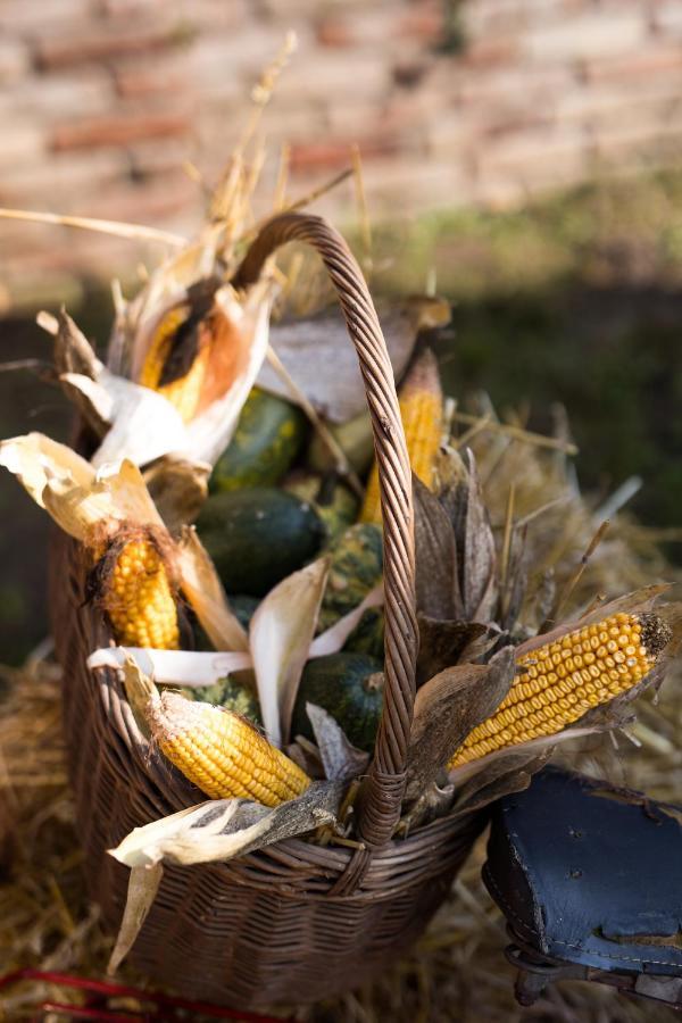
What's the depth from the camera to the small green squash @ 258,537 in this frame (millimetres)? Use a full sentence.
The depth of the small green squash @ 258,537 is 1086mm.
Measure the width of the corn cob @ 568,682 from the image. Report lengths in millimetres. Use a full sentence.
For the corn cob @ 568,682, the width is 46mm.
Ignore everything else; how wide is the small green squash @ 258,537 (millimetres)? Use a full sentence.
From the image, the width of the small green squash @ 258,537 is estimated at 78mm.
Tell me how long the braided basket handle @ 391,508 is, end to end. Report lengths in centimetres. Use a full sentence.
The true length of the braided basket handle @ 391,508, not its pixel size, is 35.4cm.
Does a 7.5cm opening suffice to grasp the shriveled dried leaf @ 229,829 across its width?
Yes.
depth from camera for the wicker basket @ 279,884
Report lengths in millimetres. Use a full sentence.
The distance from the camera to the wicker basket @ 279,884 is 900mm.
